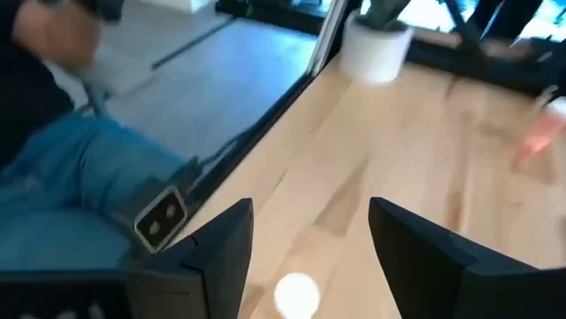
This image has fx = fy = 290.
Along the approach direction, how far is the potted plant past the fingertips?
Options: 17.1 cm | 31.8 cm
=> 31.8 cm
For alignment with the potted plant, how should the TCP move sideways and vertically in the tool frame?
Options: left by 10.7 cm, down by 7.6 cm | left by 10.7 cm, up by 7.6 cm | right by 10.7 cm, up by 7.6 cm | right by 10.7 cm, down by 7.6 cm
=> right by 10.7 cm, up by 7.6 cm
